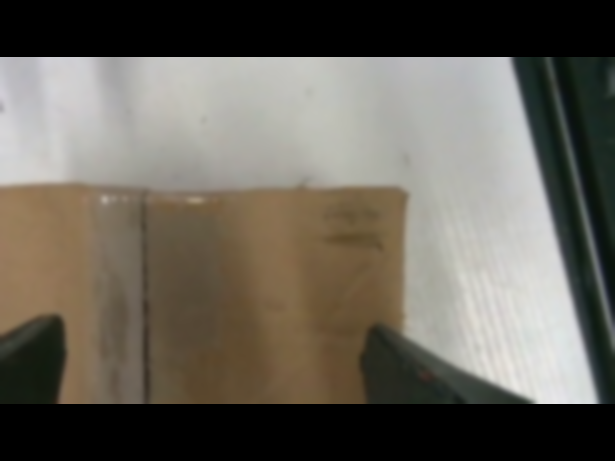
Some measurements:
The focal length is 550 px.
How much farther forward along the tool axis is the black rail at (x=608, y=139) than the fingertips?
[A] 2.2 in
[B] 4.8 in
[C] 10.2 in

B

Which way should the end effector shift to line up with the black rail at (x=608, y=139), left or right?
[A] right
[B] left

A

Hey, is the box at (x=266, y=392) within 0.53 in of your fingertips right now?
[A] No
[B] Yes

A

